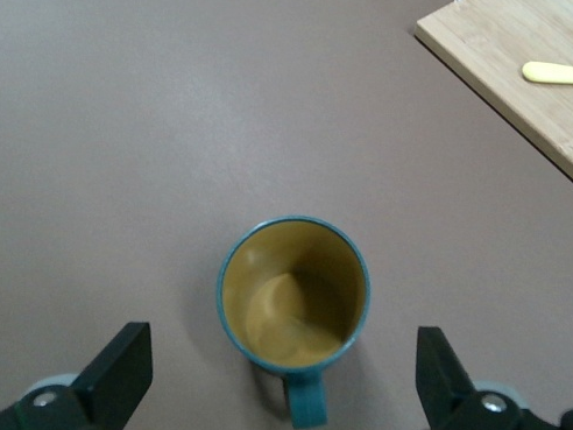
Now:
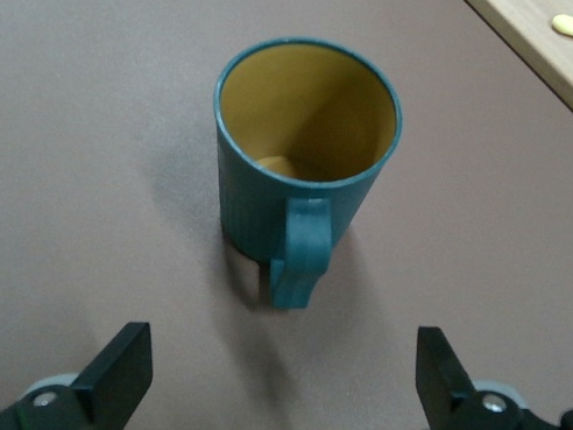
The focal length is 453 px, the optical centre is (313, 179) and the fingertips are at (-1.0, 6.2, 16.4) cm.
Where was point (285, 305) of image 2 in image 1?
[305, 424]
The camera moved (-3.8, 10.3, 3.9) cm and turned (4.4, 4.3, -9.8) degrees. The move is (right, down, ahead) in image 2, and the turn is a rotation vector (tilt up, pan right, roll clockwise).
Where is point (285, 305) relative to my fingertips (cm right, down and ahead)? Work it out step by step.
Match in image 1: (305, 424)
Lens distortion: small
With the camera's turn undone = (305, 424) rotated by (-4.4, -4.3, 9.8) degrees = (223, 465)
Parallax in y = 465 - 305 = 160 px
Pixels from centre = 465 - 179 = 286 px
Depth = (focal length × move down - pixels from centre × move ahead) / parallax = (453 × 10.3 - 286 × 3.9) / 160 = (4665.9 - 1115.4) / 160 = 3550.5 / 160 = 22.2 cm
Right of the camera = (x - centre x) × depth / focal length = (285 - 313) × 22.2 / 453 = -1.4 cm
Down from the camera = (y - centre y) × depth / focal length = (305 - 179) × 22.2 / 453 = 6.2 cm
From the fingertips = (right, down, depth) - fingertips = (-1.4, 6.2, 22.2) - (-1.0, 6.2, 16.4) = (-0.4, 0.0, 5.8) cm
If I closed now, would that point be between the fingertips? no
